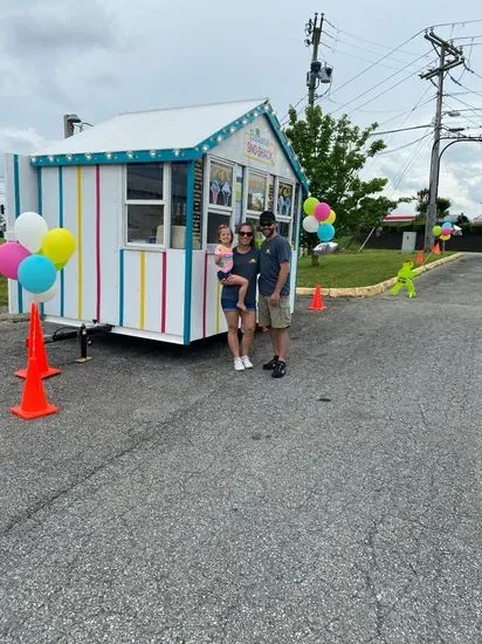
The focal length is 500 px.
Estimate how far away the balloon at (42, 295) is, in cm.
553.9
